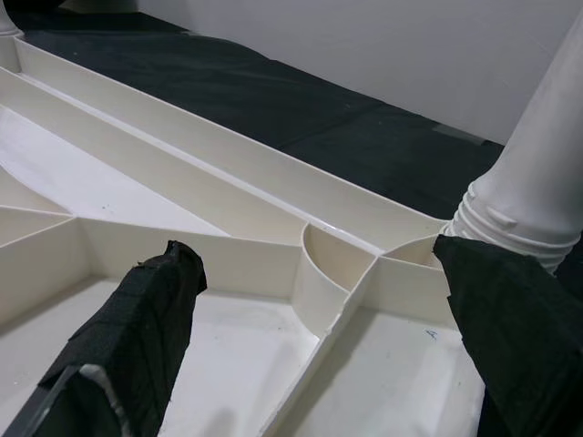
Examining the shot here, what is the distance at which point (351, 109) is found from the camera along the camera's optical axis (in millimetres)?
534

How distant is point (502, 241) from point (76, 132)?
32.8cm

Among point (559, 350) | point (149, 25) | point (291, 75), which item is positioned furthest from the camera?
point (149, 25)

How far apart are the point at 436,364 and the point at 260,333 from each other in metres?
0.081

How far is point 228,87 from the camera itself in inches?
20.81

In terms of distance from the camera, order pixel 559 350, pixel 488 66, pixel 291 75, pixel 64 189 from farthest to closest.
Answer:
pixel 291 75 → pixel 488 66 → pixel 64 189 → pixel 559 350

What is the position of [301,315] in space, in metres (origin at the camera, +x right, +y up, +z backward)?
(0.003, -0.049, -0.183)

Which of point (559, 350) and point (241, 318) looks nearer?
point (559, 350)

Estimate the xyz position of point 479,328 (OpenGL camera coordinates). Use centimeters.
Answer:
(4.2, -2.5, -8.2)

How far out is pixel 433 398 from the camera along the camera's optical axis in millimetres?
150

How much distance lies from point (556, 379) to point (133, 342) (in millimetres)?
72

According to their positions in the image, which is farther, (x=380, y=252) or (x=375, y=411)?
(x=380, y=252)

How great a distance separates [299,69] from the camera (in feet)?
2.003

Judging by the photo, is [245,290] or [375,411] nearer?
[375,411]

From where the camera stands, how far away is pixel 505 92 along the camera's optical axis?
44.3 centimetres

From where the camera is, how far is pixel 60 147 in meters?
0.299

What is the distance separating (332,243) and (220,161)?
12.4 centimetres

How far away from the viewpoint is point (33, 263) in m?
0.163

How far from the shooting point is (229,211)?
0.242 metres

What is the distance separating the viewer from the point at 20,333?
0.154 m

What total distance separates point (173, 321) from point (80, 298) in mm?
119

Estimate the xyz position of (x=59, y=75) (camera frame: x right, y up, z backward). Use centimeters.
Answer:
(-23.5, 14.3, -36.7)

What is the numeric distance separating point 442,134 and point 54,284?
0.477 m
